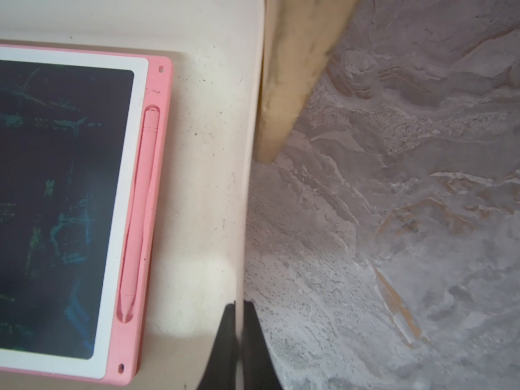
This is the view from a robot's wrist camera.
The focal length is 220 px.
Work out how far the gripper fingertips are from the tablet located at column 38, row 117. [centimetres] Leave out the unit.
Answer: 15.8
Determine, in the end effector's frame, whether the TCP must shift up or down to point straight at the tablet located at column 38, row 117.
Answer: up
